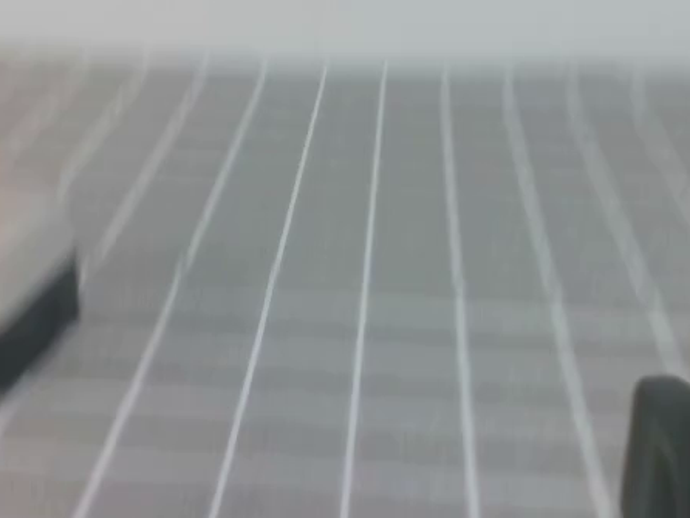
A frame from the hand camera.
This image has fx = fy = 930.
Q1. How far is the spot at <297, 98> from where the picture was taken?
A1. That's 74.9cm.

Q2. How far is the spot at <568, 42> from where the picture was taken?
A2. That's 71.3cm.

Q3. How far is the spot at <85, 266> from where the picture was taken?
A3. That's 50.4cm.

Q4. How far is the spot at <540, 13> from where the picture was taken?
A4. That's 70.3cm.

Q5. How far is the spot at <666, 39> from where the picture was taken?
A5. That's 70.7cm.

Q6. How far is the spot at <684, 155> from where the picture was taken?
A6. That's 65.5cm.

